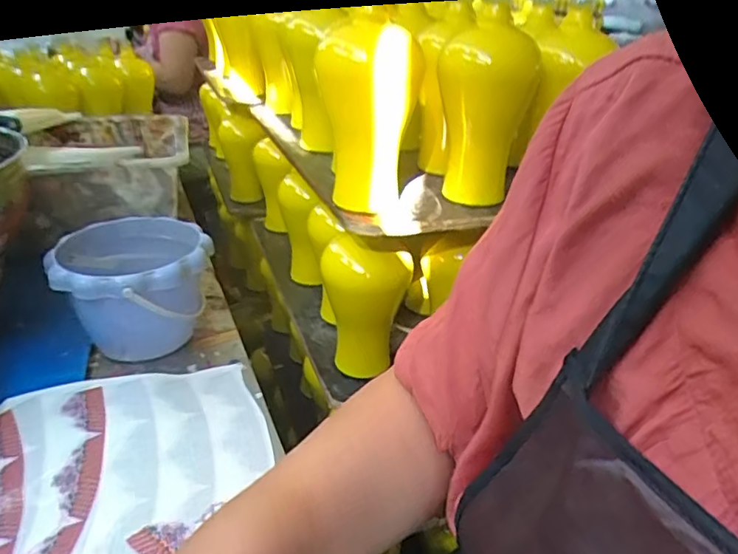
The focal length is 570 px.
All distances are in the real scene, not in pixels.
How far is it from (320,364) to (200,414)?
0.236 metres

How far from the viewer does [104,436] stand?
0.492 metres

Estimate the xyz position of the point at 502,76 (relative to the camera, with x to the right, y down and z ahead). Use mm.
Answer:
(132, -197, 562)

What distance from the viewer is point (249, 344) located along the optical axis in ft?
4.431

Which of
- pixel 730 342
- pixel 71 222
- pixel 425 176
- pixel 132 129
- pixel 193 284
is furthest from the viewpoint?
pixel 132 129

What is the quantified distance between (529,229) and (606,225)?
1.49 inches

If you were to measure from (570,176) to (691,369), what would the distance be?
3.52 inches

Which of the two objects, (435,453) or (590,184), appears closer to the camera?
(590,184)

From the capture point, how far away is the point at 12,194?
1.856 feet

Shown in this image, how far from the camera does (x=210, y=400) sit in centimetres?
54.7

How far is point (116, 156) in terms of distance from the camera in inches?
38.05

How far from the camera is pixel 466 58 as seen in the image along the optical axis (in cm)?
56.1

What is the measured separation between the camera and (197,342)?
635mm

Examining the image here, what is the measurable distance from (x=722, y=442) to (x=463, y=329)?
5.20 inches

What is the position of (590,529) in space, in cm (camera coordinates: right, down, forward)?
(7.8, 8.9, 20.2)

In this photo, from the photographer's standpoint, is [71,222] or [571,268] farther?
[71,222]

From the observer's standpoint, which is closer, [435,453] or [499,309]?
[499,309]

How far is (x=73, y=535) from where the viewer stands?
41.4cm

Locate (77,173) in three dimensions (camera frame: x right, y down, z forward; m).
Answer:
(-0.385, -0.137, 0.755)

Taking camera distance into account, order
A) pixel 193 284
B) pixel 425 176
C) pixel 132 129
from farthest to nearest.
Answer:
pixel 132 129, pixel 425 176, pixel 193 284

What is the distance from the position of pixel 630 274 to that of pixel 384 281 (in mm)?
425

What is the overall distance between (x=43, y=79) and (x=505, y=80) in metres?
0.959

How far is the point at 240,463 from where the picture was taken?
18.79 inches
